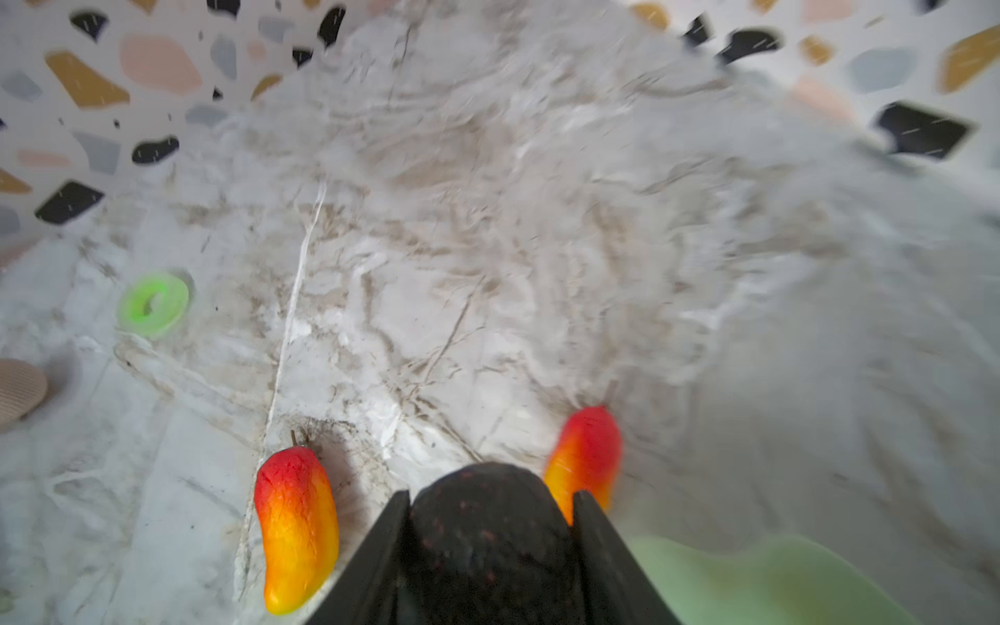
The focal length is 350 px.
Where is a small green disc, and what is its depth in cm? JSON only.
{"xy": [154, 302], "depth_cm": 29.7}
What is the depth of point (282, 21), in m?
0.412
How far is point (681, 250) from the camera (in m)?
0.270
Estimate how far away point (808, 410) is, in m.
0.223
